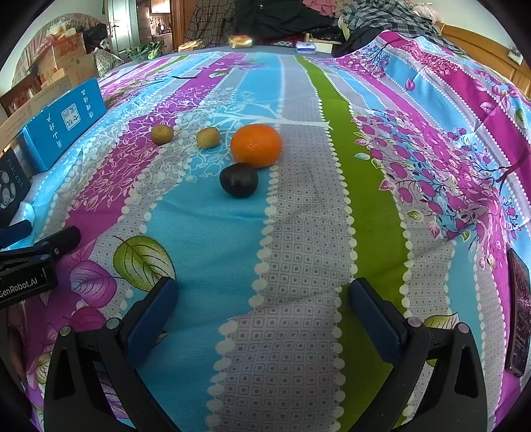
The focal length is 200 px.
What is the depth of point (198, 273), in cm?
10.6
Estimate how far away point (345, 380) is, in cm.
7.1
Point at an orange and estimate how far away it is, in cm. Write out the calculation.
Pixel: (255, 144)
Edge pixels: (230, 145), (281, 145)
Apparent span = 281 - 230 = 51 px
Real span ~ 4.0 cm
Depth = focal length * real span / apparent span = 200 * 4.0 / 51 = 15.7 cm
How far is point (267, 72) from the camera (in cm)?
35.6
